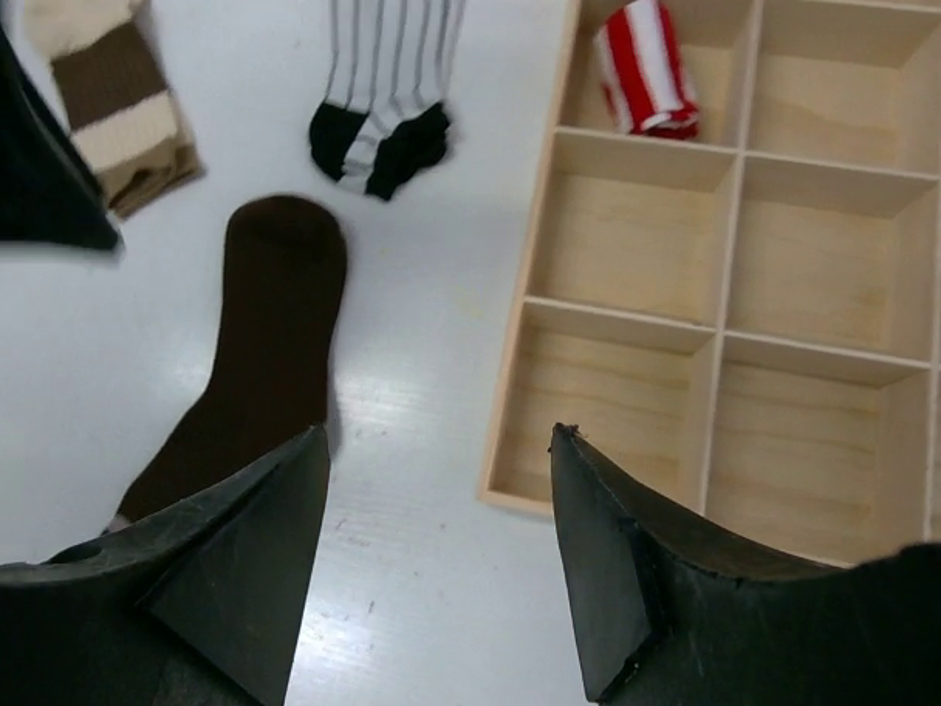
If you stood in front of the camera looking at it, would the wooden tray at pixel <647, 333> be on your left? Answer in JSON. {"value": "yes"}
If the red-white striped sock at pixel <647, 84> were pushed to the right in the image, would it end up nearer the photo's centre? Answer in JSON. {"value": "no"}
